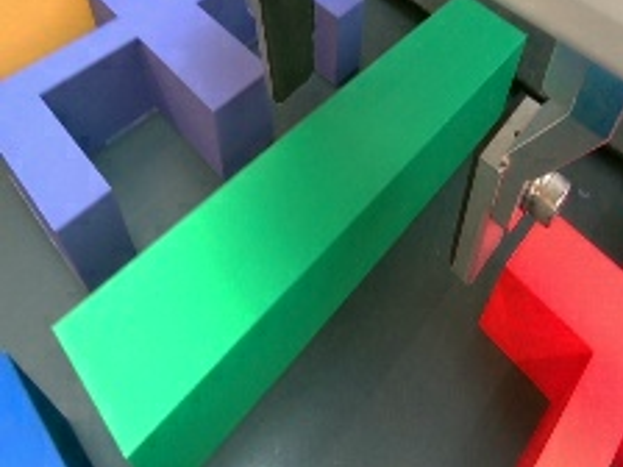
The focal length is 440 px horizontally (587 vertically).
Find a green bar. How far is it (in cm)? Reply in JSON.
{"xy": [179, 348], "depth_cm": 11.5}
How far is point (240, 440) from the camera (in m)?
0.142
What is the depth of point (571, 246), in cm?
15.1
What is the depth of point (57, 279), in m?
0.164
